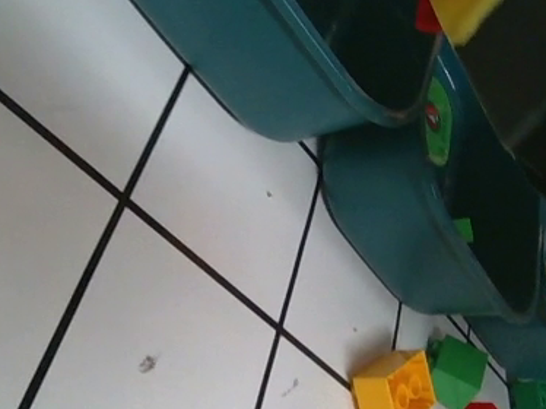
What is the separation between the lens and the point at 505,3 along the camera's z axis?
17.8cm

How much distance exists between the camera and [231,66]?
0.238m

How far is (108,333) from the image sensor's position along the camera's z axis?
0.194 metres

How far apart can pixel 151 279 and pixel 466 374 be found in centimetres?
23.1

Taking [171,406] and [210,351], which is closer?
[171,406]

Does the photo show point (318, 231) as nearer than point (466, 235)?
Yes

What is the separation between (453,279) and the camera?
31.0 cm

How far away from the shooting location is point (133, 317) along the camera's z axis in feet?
0.666

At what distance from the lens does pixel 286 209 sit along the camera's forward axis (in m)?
0.291

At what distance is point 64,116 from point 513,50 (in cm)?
14.4

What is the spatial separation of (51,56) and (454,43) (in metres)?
0.134

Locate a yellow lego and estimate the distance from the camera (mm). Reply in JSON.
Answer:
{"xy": [394, 392], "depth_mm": 294}

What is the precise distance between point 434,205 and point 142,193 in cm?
13.4

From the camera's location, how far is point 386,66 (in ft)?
0.982

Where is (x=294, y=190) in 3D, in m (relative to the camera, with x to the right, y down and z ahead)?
(0.010, -0.007, 0.299)

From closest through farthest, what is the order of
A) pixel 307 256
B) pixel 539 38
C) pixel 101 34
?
pixel 539 38 → pixel 101 34 → pixel 307 256

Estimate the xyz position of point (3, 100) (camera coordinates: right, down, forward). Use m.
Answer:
(-0.087, -0.034, 0.183)

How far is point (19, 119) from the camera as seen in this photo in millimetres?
186
